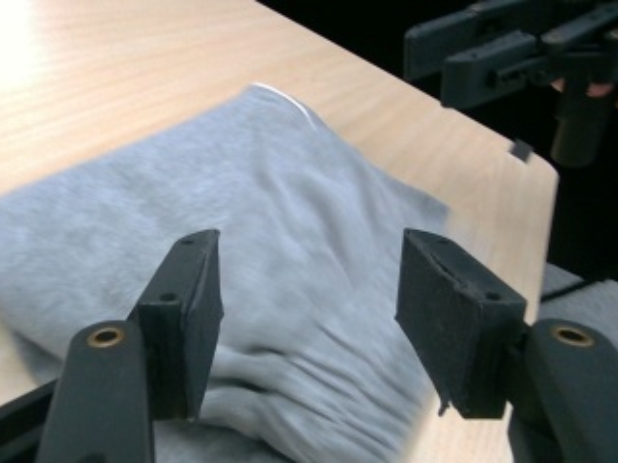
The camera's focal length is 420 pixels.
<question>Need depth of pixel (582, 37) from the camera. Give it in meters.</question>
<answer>~0.185 m</answer>
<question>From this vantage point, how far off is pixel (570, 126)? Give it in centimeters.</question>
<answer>~24.7 cm</answer>
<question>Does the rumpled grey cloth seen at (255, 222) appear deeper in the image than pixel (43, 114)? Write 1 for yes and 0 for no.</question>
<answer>0</answer>
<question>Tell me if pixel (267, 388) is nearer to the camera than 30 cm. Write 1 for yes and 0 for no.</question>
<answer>1</answer>
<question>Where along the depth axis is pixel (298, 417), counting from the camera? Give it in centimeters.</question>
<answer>~16.0 cm</answer>
